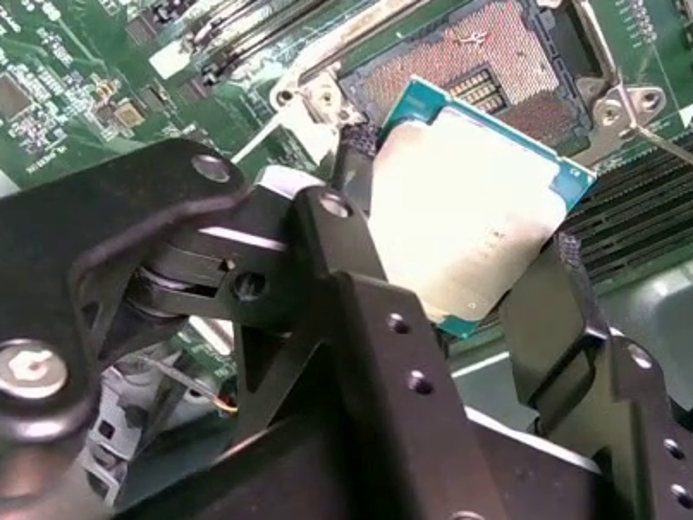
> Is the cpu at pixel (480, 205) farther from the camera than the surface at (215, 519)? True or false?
true
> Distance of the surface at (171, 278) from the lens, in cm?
approximately 10.7 cm
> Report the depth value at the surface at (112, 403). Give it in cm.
approximately 31.3 cm
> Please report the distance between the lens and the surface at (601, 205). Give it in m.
approximately 0.217 m
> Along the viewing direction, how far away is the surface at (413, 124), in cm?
approximately 13.8 cm
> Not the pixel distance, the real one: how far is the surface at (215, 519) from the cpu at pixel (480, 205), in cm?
approximately 10.0 cm
